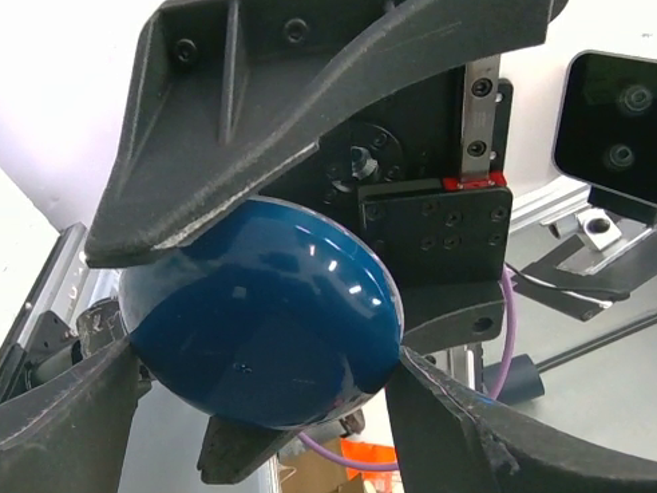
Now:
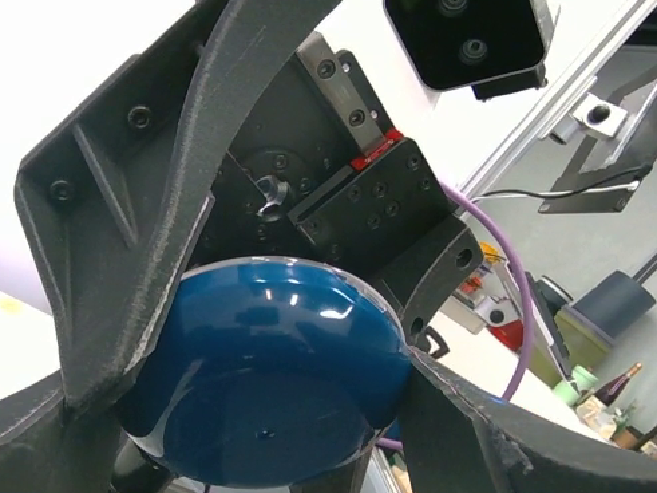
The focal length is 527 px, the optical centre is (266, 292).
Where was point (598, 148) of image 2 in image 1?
[582, 254]
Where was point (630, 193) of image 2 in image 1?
[600, 310]
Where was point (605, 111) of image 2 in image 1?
[605, 226]
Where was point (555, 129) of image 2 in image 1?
[557, 222]
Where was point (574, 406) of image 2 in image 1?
hidden
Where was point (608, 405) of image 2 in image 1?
hidden
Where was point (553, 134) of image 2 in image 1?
[553, 225]
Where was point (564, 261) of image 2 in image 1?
hidden
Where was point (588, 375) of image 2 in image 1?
hidden
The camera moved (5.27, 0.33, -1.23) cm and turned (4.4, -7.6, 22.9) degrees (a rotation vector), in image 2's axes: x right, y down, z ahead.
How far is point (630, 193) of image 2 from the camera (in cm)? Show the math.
Same point in image 1: (600, 310)
Lens distortion: small
With the camera's turn undone = (600, 310) rotated by (-4.4, 7.6, -22.9) degrees = (690, 194)
Shift in x = 690 - 630 = 60 px
Pixels from centre = 690 - 266 = 424 px
Depth = (focal length × move right - pixels from centre × move ahead) / shift = (527 × 5.27 - 424 × (-1.23)) / 60 = (2777.29 - (-521.52)) / 60 = 3298.81 / 60 = 55.0 cm
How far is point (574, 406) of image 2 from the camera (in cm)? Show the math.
Same point in image 1: hidden, so can't triangulate
Estimated depth ≈ 239.0 cm
